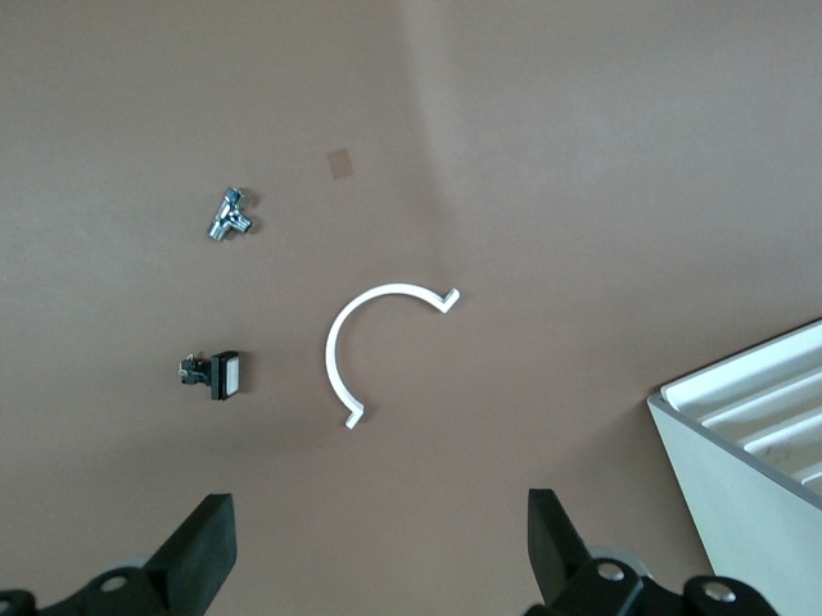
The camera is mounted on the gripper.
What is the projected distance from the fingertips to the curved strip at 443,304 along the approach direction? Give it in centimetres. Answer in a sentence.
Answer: To be level with the curved strip at 443,304, the gripper must still advance 40.3 cm.
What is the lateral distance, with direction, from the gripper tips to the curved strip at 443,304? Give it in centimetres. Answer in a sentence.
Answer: The side-to-side move that centers the gripper on the curved strip at 443,304 is 4.2 cm right.
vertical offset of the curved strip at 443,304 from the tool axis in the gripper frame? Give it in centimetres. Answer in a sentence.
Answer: In the gripper's own frame, the vertical correction needed to align with the curved strip at 443,304 is 3.7 cm up.
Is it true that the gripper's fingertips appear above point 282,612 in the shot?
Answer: Yes.
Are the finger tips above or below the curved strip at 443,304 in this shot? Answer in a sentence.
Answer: The finger tips appear below the curved strip at 443,304 in the shot.
